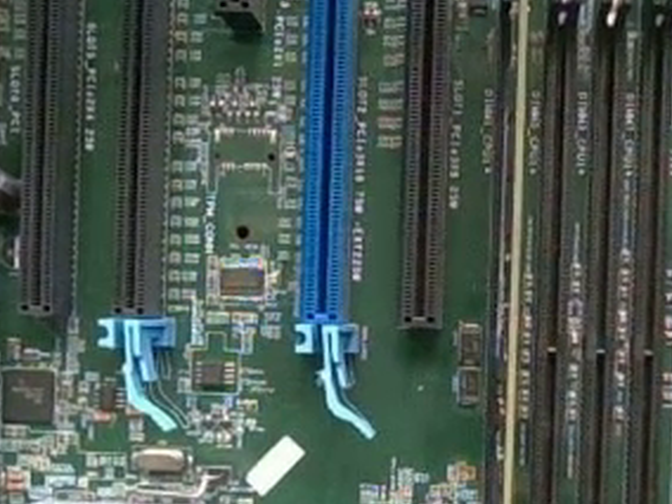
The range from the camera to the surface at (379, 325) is 20 cm.
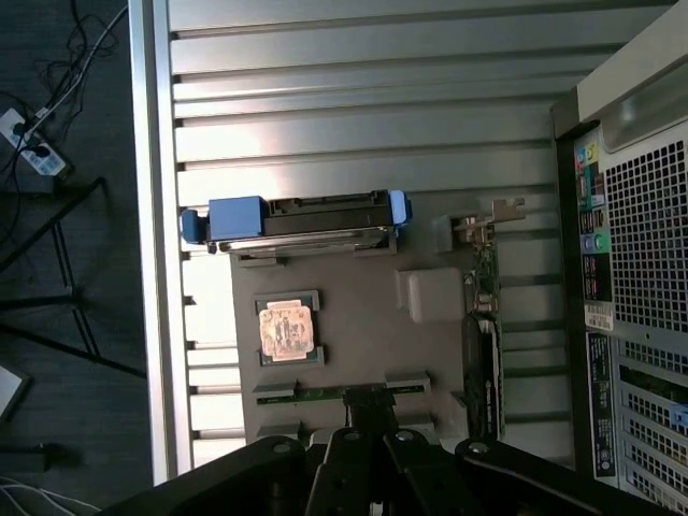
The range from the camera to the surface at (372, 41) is 37 cm.
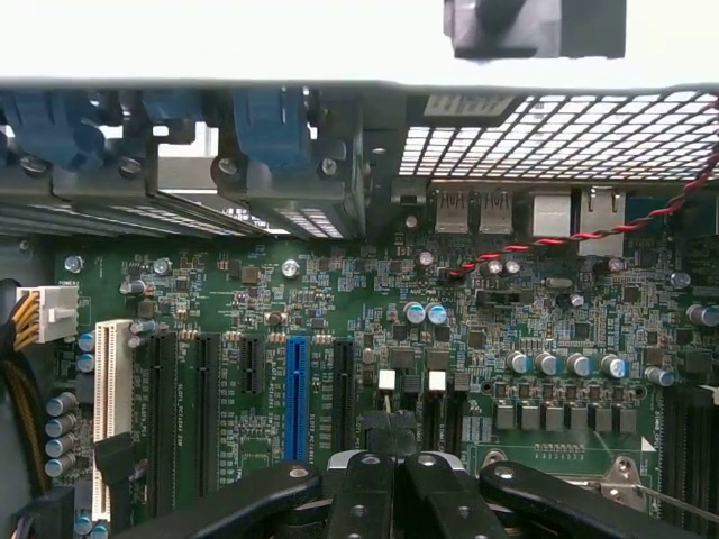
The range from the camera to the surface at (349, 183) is 9 cm.
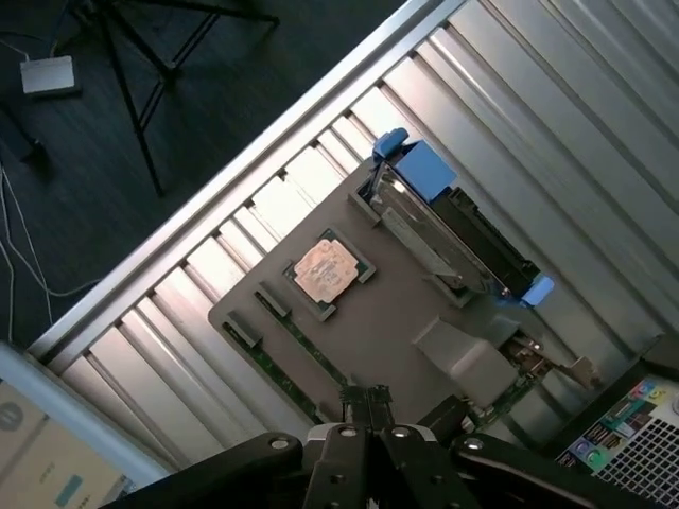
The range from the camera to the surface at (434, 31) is 37 cm.
